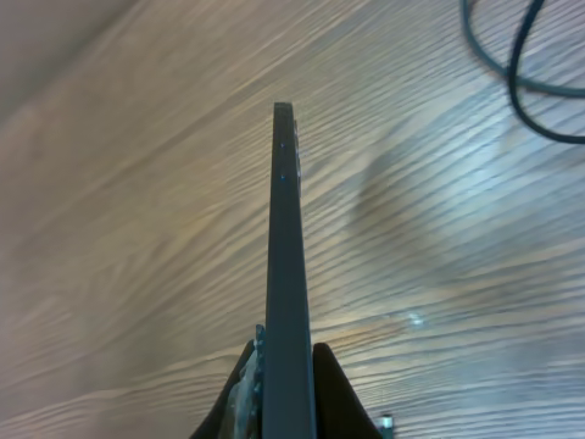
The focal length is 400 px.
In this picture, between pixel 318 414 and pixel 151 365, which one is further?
pixel 151 365

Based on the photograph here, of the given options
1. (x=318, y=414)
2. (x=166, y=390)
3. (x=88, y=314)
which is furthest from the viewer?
(x=88, y=314)

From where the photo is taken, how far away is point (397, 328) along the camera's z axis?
0.945 feet

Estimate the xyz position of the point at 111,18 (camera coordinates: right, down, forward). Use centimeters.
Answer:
(-19.9, -22.1, 43.6)

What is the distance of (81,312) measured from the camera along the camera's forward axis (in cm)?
45.5

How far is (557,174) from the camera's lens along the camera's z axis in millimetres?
243

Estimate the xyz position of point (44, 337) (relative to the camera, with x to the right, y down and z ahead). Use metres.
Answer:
(-0.302, 0.144, 0.486)

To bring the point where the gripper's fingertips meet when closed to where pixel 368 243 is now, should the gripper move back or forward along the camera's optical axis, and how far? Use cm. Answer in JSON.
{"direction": "forward", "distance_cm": 20.4}

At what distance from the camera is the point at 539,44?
249 mm

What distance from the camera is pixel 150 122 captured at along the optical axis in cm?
40.9

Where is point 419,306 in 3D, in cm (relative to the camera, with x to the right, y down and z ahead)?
(9.1, 6.2, 28.1)

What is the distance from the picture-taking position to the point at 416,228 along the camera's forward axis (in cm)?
28.3

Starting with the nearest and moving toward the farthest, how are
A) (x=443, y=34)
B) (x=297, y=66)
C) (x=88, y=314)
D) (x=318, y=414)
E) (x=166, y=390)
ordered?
(x=318, y=414) → (x=443, y=34) → (x=297, y=66) → (x=166, y=390) → (x=88, y=314)

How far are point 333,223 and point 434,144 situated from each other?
0.095 metres

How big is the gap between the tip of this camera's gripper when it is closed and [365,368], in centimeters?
22.5

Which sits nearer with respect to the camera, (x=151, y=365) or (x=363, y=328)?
(x=363, y=328)

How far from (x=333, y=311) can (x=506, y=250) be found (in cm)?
13.3

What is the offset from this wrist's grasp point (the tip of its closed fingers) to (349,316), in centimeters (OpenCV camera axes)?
(4.2, 4.1, 21.1)

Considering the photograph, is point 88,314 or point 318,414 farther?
point 88,314

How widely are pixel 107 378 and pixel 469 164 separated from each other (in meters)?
0.418

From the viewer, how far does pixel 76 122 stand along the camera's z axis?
1.529 ft

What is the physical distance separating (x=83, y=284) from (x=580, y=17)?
20.06 inches

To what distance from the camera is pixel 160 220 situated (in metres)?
0.400

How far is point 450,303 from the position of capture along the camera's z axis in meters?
0.271

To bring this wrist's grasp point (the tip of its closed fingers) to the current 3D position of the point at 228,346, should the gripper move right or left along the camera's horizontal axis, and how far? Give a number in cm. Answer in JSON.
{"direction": "left", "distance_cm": 5.9}

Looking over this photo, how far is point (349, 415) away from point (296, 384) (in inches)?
0.40

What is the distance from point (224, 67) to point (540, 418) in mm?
366
